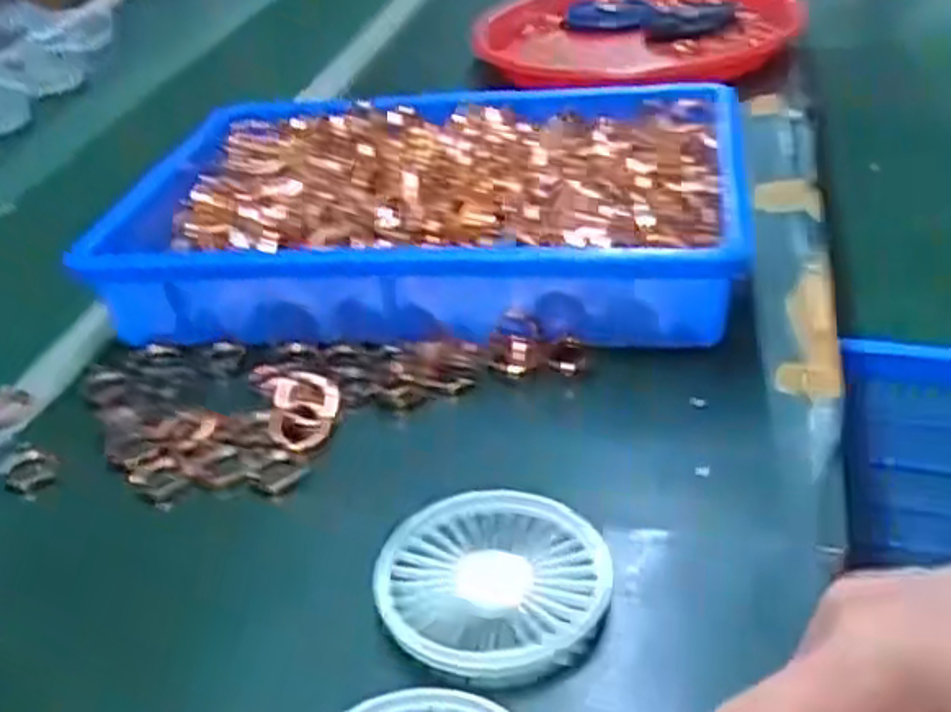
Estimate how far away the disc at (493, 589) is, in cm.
40.1
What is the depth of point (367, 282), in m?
0.586
